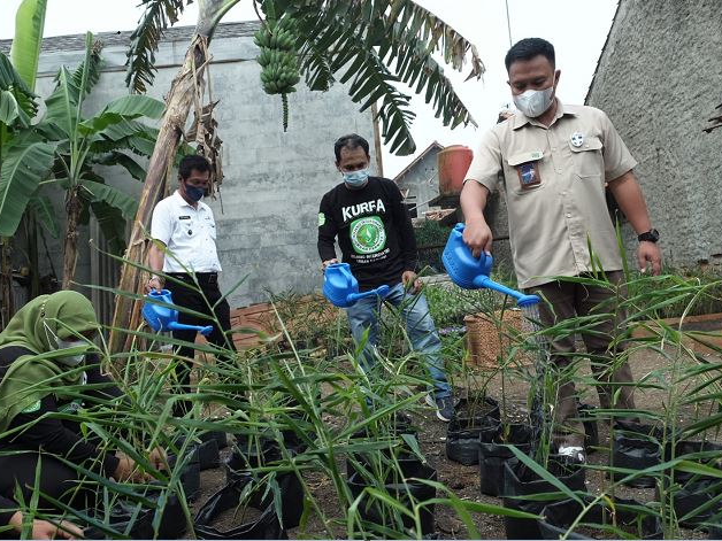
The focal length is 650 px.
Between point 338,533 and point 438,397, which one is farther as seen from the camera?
point 438,397

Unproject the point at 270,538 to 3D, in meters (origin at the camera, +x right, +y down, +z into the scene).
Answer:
(-0.22, 0.66, 1.60)

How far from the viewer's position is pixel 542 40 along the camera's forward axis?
2.66 metres

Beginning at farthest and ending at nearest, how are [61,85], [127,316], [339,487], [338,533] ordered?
[61,85], [127,316], [338,533], [339,487]

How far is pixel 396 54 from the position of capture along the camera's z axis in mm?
4790

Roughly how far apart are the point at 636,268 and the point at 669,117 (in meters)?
1.98

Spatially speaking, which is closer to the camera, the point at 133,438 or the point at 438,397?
the point at 133,438

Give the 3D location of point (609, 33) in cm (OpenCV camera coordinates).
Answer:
(335, -319, 870)

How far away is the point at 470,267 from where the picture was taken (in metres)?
2.26

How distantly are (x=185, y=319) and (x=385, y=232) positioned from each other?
1277mm

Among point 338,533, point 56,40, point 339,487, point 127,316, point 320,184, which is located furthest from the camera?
point 56,40

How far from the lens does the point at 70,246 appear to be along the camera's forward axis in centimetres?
641

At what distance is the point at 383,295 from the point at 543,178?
1.18m

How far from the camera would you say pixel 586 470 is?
7.21ft

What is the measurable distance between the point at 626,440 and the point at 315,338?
12.4ft

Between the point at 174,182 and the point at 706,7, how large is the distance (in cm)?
663

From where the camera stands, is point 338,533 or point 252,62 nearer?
point 338,533

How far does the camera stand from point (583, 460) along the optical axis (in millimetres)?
2076

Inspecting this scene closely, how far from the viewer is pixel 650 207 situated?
7.89 m

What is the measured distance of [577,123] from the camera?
8.99ft

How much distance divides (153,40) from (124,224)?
10.5ft

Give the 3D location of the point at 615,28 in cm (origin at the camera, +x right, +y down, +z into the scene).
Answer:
(332, -316, 842)

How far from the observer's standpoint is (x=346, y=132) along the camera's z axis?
8956 mm
